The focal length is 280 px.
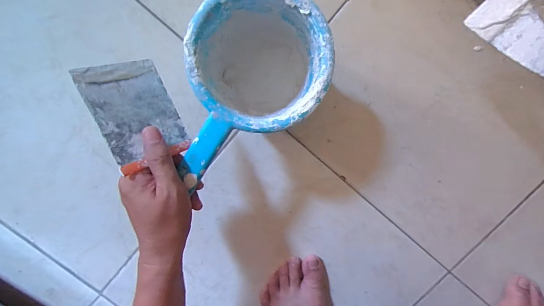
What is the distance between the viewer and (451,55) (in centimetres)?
39.2

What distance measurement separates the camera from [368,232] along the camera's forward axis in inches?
17.18

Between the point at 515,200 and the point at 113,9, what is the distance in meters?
0.643

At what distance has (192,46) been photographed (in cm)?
27.2

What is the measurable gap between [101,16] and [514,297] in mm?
718

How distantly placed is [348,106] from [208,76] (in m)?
0.203

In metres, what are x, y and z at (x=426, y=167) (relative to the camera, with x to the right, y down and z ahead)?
(0.229, 0.022, 0.414)

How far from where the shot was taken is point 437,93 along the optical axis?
0.397m

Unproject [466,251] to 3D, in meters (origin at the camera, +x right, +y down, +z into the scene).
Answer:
(0.305, 0.154, 0.437)

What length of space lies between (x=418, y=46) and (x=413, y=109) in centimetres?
8.6

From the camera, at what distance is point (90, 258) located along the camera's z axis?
18.95 inches

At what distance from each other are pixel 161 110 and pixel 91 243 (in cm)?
32.8

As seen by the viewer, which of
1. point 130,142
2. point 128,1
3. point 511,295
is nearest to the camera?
point 130,142

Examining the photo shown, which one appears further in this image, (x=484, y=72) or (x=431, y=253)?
(x=431, y=253)

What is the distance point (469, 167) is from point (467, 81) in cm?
12.6

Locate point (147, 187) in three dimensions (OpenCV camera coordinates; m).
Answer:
(-0.119, 0.033, 0.266)

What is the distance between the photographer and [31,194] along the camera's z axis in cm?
49.4

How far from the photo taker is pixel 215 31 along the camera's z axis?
300mm

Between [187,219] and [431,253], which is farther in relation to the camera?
[431,253]

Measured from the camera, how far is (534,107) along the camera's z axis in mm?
393

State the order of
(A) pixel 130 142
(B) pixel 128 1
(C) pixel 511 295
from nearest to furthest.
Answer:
(A) pixel 130 142 → (B) pixel 128 1 → (C) pixel 511 295

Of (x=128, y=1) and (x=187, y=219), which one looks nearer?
(x=187, y=219)

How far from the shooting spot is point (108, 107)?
0.258 meters
